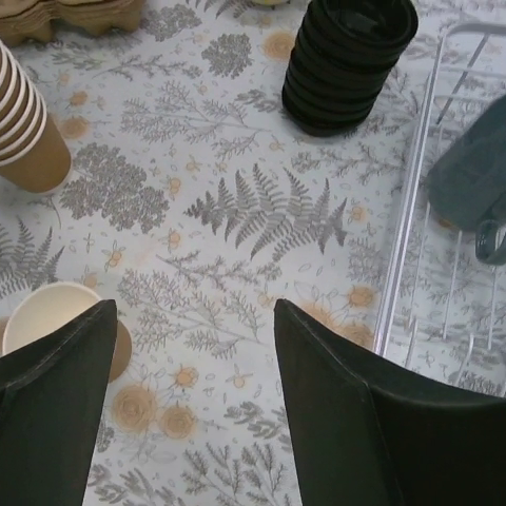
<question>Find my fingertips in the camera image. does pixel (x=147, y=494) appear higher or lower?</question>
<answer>lower</answer>
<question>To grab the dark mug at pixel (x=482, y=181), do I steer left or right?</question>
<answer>right</answer>
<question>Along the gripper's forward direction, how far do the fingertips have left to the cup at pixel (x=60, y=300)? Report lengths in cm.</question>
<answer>10.0</answer>
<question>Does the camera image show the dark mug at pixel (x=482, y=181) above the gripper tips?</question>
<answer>yep</answer>
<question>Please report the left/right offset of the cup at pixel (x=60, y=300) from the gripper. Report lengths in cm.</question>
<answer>10.6 to the left</answer>
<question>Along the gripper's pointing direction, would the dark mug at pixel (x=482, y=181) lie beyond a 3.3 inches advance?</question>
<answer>yep</answer>
